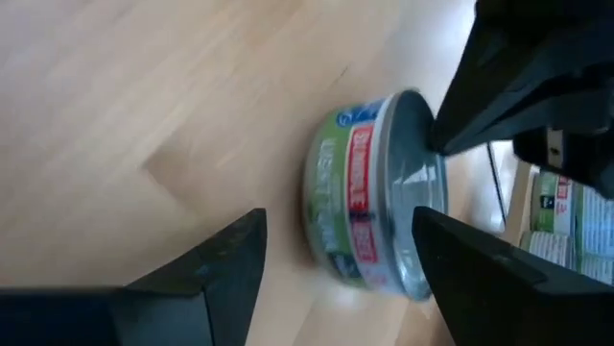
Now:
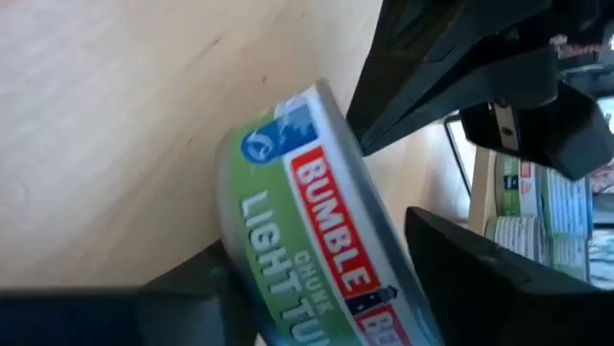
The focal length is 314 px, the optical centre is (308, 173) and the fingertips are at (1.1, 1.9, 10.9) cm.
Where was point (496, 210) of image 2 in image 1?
[530, 226]
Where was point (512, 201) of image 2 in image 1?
[547, 219]
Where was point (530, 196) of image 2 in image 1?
[564, 216]
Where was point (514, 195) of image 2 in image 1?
[549, 214]
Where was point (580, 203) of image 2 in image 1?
[612, 226]
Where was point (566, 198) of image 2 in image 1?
[599, 220]
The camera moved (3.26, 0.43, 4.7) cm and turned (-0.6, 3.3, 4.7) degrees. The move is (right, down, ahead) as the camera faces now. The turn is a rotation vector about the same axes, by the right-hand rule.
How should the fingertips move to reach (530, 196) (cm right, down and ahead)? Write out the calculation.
Match in image 1: (564, 216)
Lens distortion: small
Without the rotation = (564, 216) rotated by (0.6, -3.3, -4.7) degrees = (537, 191)
Parallax in x = 537 - 530 = 7 px, too small to triangulate
Depth: about 27.0 cm
Right of the camera: about 19.3 cm
Down from the camera: about 2.0 cm
Offset = (right, down, depth) - fingertips = (19.3, 2.0, 27.0) - (1.1, 1.9, 10.9) = (18.2, 0.1, 16.1) cm
Is that point where the fingertips would close? no
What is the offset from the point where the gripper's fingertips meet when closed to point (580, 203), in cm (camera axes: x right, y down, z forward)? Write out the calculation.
Match in image 1: (612, 226)
Lens distortion: small
Without the rotation = (612, 226) rotated by (0.6, -3.3, -4.7) degrees = (581, 197)
Parallax in y = 197 - 203 = -6 px, too small to triangulate
Depth: about 25.1 cm
Right of the camera: about 22.1 cm
Down from the camera: about 2.4 cm
Offset = (right, down, depth) - fingertips = (22.1, 2.4, 25.1) - (1.1, 1.9, 10.9) = (21.0, 0.5, 14.2) cm
Is that point where the fingertips would close? no
